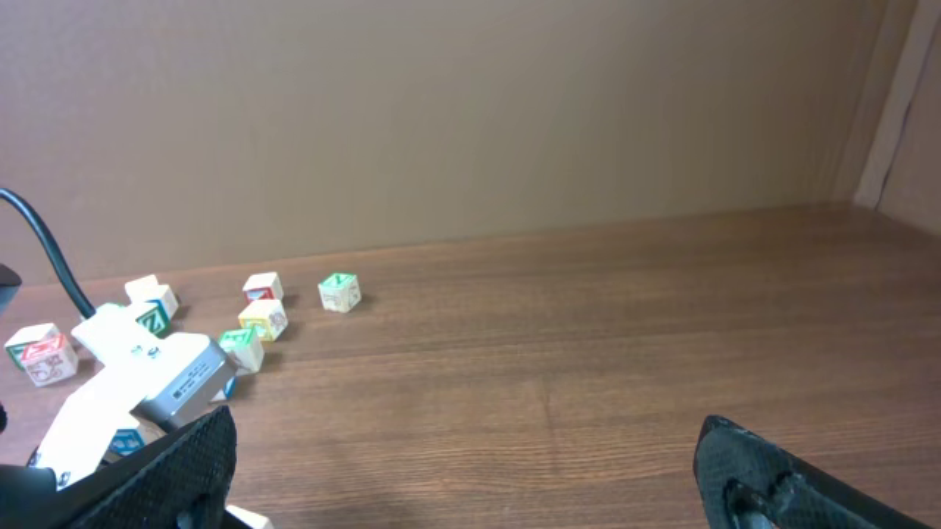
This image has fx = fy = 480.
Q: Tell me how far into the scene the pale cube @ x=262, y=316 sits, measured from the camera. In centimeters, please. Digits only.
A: 44.7
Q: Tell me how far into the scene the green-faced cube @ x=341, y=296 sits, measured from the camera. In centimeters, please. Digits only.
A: 48.7
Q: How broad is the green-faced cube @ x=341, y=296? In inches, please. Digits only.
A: 1.5
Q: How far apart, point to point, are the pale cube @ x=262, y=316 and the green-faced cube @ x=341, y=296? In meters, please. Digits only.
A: 0.078
